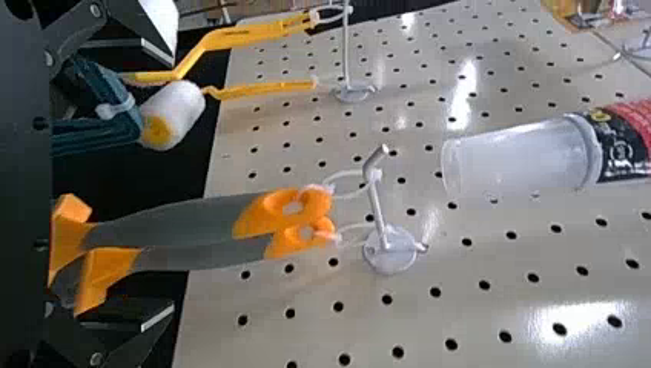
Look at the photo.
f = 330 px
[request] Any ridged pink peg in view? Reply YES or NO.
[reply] NO
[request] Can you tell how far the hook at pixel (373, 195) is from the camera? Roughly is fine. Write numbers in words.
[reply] sixteen centimetres
